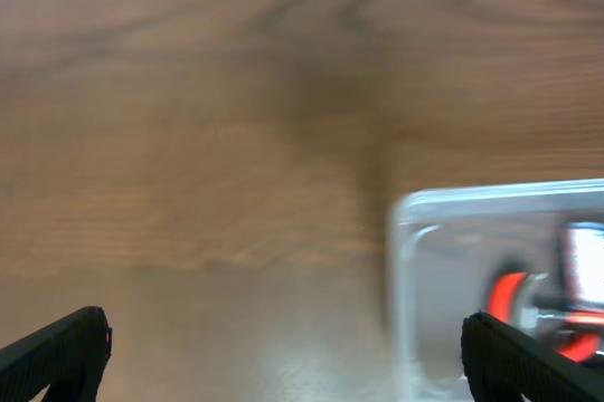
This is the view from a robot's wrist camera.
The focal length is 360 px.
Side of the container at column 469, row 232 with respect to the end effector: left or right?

Right

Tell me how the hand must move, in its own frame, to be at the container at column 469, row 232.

16.4 cm right, 9.6 cm down, 21.0 cm forward

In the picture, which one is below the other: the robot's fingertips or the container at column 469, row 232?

The robot's fingertips

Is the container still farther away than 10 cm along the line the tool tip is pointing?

Yes

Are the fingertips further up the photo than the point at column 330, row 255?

No

